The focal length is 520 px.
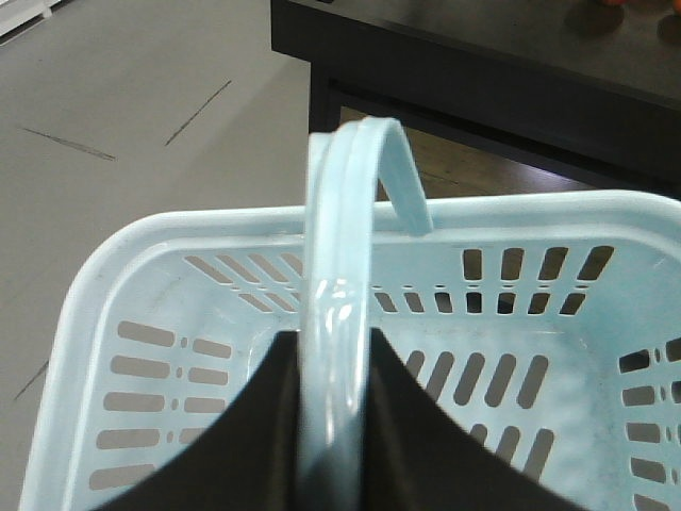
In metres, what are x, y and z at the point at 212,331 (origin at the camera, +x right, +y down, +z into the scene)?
(-0.071, 0.059, 0.316)

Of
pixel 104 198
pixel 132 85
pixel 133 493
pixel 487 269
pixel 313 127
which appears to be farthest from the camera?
pixel 132 85

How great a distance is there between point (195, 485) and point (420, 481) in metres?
0.03

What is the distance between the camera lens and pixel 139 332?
0.27 meters

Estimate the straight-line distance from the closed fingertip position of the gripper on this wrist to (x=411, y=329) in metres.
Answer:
0.23

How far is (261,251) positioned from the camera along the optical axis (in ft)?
0.83

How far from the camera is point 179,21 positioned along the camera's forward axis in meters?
2.22

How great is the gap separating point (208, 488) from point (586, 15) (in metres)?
1.20

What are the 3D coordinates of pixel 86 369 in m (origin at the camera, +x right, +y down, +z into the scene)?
(-0.110, 0.062, 0.239)

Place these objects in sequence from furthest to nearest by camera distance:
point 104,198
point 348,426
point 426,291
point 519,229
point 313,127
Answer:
point 104,198
point 313,127
point 426,291
point 519,229
point 348,426

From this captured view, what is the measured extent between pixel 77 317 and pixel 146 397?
0.199 ft

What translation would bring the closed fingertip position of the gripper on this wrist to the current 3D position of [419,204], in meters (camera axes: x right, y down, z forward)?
(0.032, -0.040, 0.067)

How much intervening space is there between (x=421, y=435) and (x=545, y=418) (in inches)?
9.78

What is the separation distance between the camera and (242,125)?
1.81 meters

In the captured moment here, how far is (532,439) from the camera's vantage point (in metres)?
0.29

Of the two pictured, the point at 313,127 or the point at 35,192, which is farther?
the point at 35,192

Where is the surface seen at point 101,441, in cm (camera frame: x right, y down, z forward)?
(-10.6, 9.6, 24.5)

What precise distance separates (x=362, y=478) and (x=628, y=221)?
0.505 ft

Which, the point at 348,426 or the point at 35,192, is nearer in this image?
the point at 348,426

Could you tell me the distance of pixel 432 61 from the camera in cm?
82.8

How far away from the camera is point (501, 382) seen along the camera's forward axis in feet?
1.03

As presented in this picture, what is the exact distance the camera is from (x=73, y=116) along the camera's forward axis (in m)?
1.80

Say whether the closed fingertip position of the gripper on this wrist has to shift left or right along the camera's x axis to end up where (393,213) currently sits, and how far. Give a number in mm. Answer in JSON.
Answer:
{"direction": "right", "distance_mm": 26}

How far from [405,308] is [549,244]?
0.12 m

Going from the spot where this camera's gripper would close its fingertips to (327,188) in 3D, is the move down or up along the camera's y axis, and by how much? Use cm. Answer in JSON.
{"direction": "up", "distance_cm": 4.0}

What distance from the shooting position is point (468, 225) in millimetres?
217

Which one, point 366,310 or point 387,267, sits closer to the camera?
point 366,310
